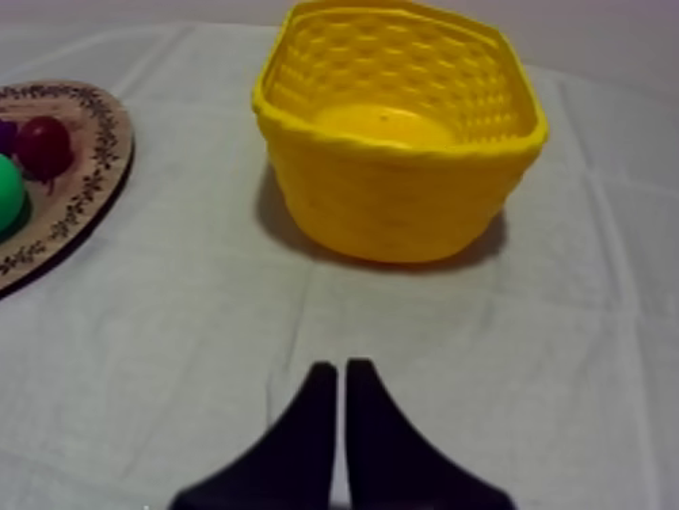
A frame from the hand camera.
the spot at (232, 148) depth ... 424 millimetres
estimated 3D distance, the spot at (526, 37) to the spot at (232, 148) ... 391 millimetres
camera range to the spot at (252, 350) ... 296 millimetres
